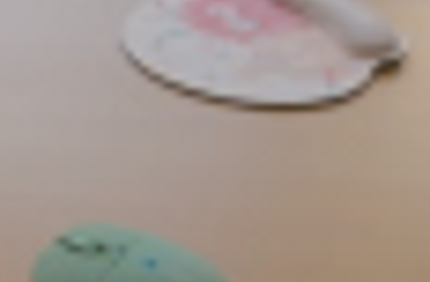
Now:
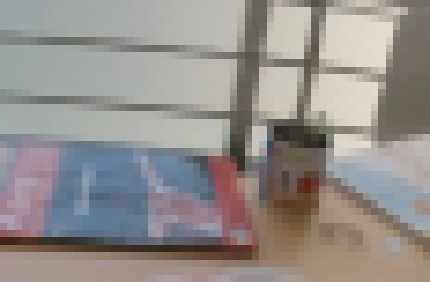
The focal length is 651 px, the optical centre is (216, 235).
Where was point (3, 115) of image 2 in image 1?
out of view
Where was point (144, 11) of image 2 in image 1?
out of view
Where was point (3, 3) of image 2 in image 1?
out of view
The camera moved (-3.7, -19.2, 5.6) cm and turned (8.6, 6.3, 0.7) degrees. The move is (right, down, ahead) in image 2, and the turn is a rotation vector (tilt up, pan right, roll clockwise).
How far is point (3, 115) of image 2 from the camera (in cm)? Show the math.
In image 1: out of view, so can't triangulate
Estimated depth: about 215.0 cm
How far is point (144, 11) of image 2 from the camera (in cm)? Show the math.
In image 1: out of view, so can't triangulate
Estimated depth: about 197.2 cm
